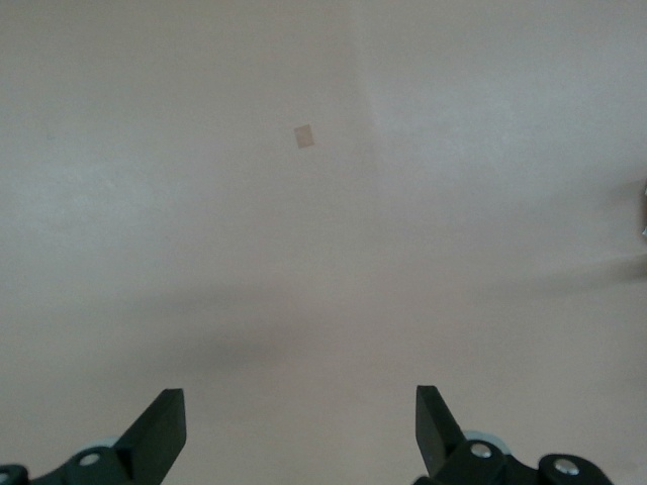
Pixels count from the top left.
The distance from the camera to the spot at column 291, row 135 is 0.56 m.
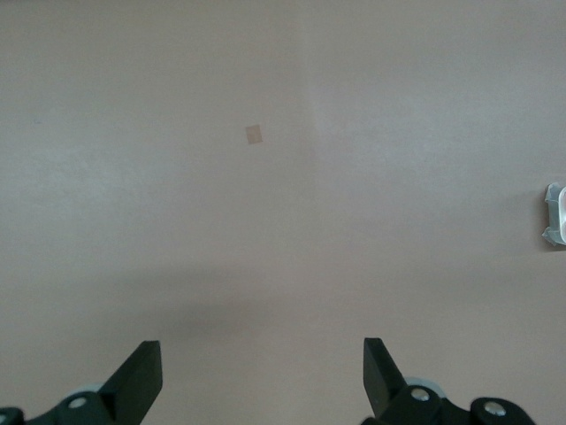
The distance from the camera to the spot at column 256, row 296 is 0.59 m.
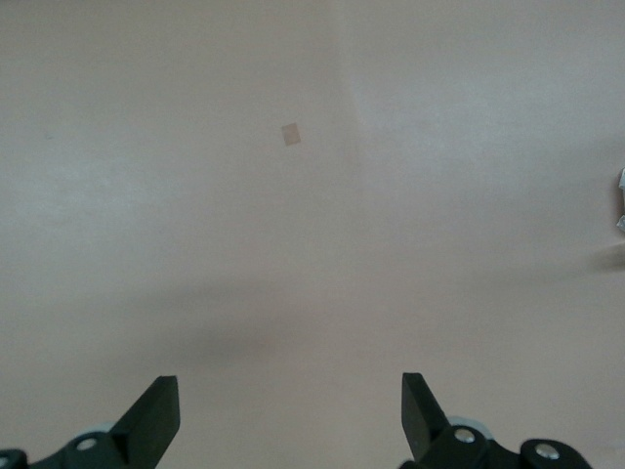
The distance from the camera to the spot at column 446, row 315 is 0.59 m.
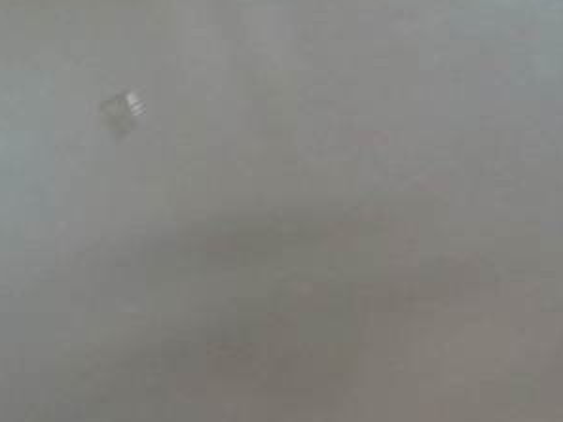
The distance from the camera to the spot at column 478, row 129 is 0.50 m.
